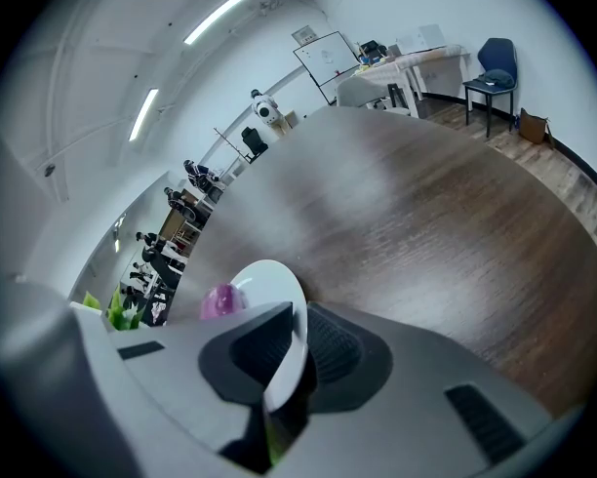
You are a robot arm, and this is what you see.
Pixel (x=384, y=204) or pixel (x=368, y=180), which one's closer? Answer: Of pixel (x=384, y=204) and pixel (x=368, y=180), the one nearer the lens is pixel (x=384, y=204).
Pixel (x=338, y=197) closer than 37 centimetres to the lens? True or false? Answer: true
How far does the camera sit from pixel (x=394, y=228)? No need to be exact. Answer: The photo places pixel (x=394, y=228) at a depth of 10 centimetres.
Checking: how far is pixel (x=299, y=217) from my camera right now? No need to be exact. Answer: The camera is separated from pixel (x=299, y=217) by 20 centimetres.
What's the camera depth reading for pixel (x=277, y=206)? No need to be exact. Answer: The z-distance from the camera to pixel (x=277, y=206) is 26 centimetres.
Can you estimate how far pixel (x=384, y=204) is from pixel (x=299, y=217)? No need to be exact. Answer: Going straight from pixel (x=299, y=217) to pixel (x=384, y=204) covers 11 centimetres.
